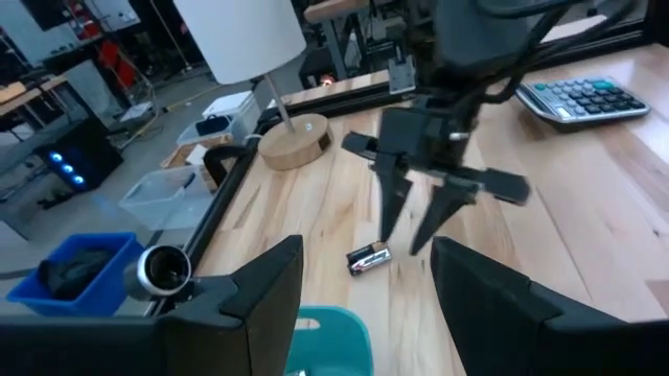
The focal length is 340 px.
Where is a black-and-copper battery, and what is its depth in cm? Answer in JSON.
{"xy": [370, 256], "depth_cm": 37.8}
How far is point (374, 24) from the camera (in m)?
3.346
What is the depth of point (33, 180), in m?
3.302
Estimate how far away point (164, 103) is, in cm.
460.1
